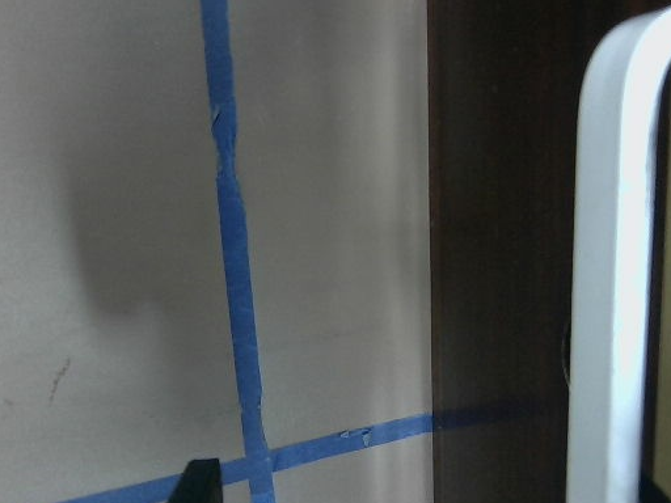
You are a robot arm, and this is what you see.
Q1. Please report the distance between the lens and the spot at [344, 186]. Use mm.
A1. 255 millimetres

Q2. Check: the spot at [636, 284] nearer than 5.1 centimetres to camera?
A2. no

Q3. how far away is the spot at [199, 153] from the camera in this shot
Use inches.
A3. 9.3 inches

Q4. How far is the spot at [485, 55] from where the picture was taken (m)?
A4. 0.208 metres

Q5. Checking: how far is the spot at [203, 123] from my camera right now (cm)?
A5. 23.4 centimetres

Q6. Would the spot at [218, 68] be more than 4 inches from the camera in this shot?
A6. yes

